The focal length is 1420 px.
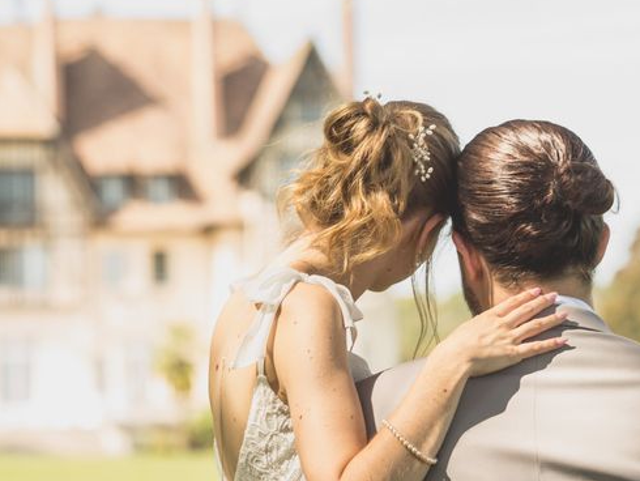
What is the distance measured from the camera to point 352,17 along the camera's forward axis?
40231mm

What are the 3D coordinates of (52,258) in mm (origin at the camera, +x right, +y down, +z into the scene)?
(-7548, 498, 40282)

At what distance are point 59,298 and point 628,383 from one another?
128ft

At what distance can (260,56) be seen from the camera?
43.9 metres

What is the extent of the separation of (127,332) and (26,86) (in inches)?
294

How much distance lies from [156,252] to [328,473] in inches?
1521

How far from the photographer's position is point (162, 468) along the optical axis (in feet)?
105

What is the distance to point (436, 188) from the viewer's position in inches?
111

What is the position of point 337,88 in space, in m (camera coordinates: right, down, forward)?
(0.48, -4.17, 38.85)

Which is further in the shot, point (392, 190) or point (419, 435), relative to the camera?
point (392, 190)

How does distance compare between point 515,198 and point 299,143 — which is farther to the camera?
point 299,143

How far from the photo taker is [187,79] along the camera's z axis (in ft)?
144

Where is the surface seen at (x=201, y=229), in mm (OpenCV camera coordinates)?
(-3390, -319, 40775)

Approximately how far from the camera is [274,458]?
3133 mm

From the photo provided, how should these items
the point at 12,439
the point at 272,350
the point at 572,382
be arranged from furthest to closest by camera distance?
the point at 12,439
the point at 272,350
the point at 572,382

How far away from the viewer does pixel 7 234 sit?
132ft

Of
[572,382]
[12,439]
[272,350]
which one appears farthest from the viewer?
[12,439]

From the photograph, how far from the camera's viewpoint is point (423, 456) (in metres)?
2.37

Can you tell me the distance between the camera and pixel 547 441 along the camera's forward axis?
7.51 ft

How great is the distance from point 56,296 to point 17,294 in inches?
43.3

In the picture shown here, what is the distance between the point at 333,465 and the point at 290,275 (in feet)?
1.62

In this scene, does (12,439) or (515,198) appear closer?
(515,198)

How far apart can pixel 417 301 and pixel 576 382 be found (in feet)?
3.03
